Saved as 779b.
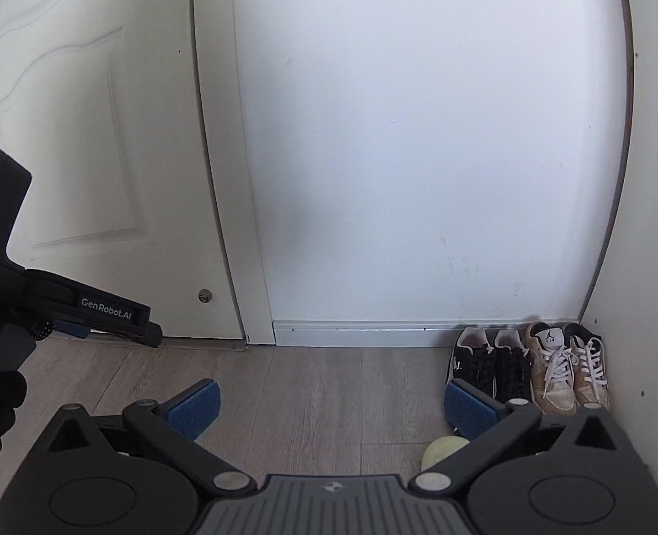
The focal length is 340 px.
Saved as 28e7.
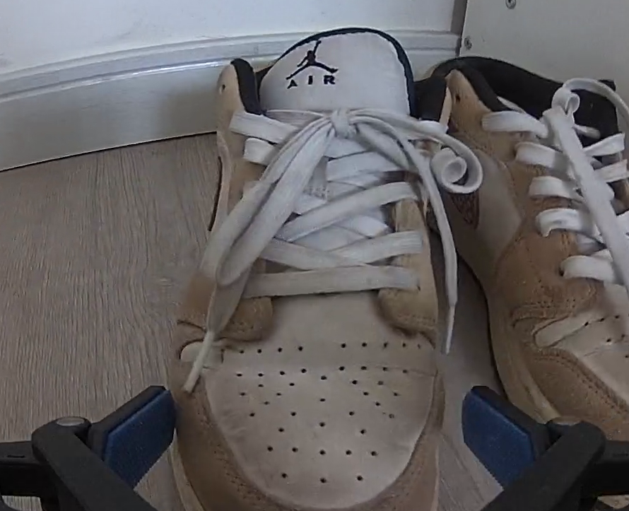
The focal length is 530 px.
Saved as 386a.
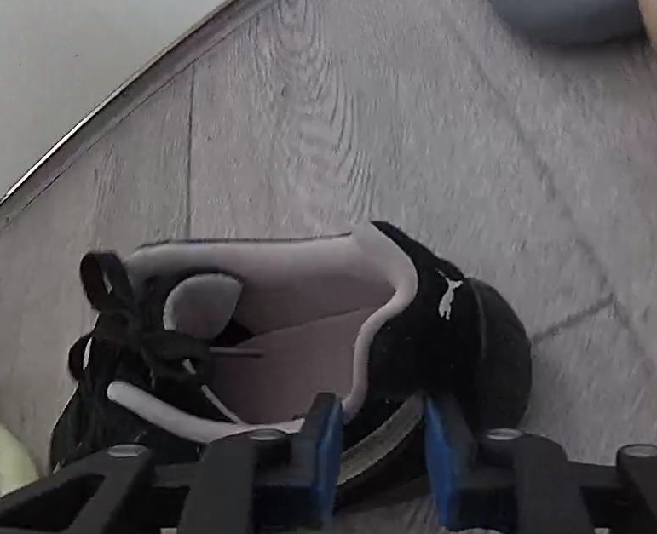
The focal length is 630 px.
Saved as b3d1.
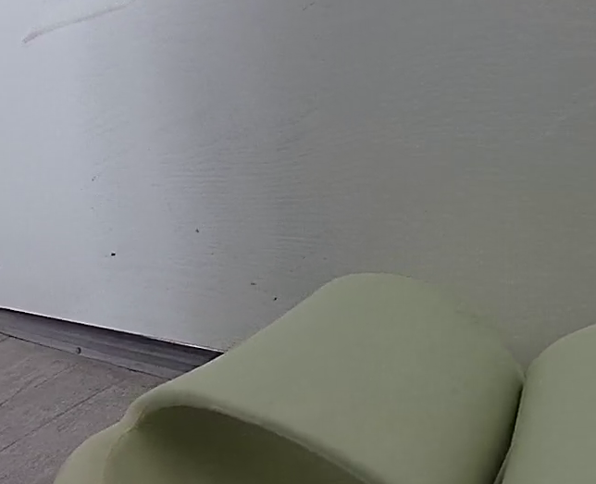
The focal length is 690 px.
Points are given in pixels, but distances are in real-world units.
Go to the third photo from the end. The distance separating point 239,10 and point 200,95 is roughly 52 mm.
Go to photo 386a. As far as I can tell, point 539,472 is 82 mm from the camera.
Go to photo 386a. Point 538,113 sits 240 mm from the camera.
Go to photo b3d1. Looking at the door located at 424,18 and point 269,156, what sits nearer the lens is the door located at 424,18.
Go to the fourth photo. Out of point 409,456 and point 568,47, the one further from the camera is point 568,47.
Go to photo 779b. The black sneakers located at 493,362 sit 546 mm from the camera.
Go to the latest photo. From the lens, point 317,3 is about 365 mm away.
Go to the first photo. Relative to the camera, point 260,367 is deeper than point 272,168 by 122 mm.
